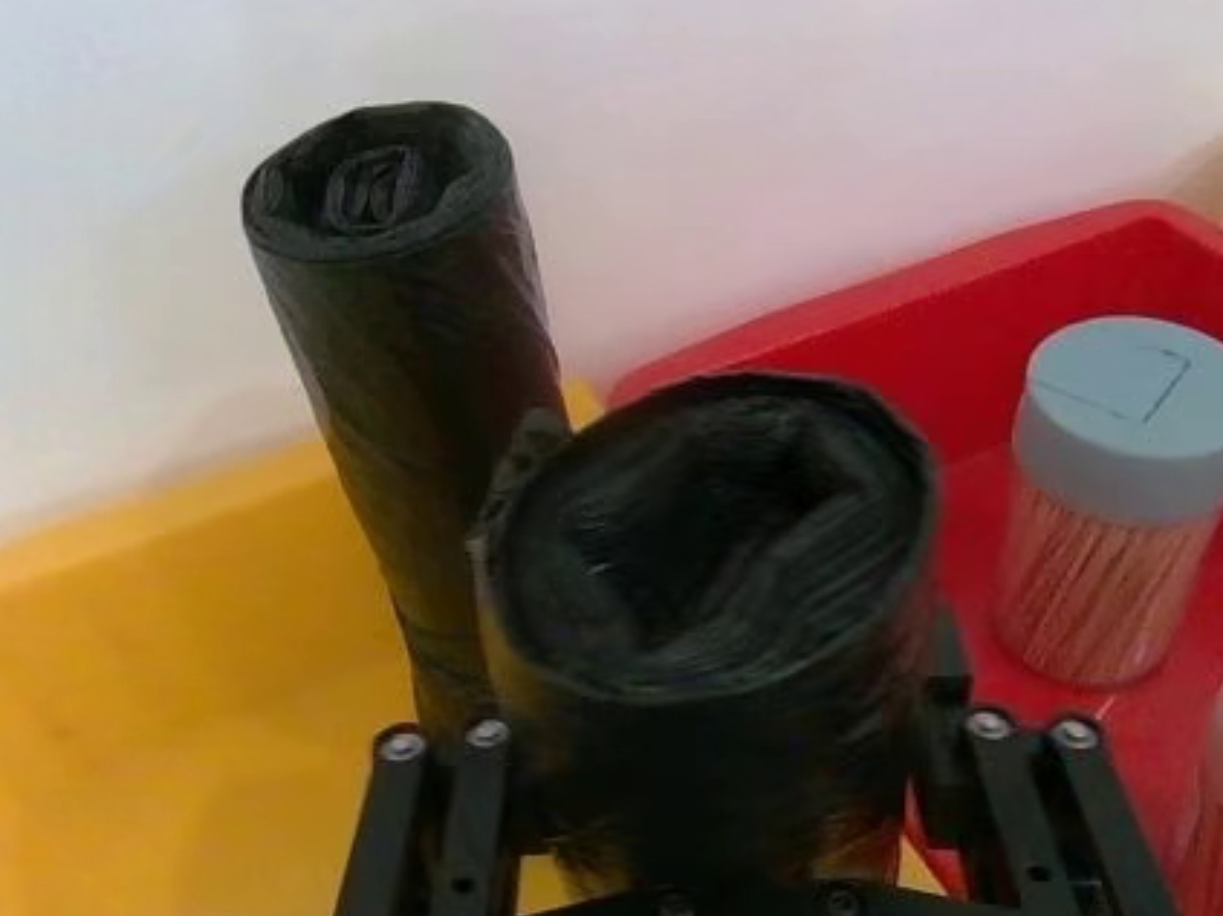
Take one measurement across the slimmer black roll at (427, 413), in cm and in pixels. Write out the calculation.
Real size: about 4.1 cm
Edges: (332, 448), (557, 366)
Apparent size = sqrt((557 - 332)^2 + (448 - 366)^2) = 239 px
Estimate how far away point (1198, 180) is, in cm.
36.9
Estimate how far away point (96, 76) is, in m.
0.207
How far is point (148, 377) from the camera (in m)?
0.247
